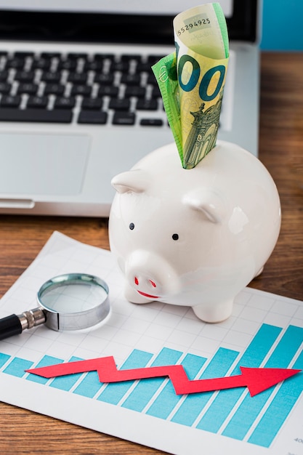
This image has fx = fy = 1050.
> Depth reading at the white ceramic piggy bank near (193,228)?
594 mm
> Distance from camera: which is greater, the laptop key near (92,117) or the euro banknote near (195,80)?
The laptop key
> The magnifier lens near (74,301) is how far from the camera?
655 mm
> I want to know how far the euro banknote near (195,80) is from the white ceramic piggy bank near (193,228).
83 mm
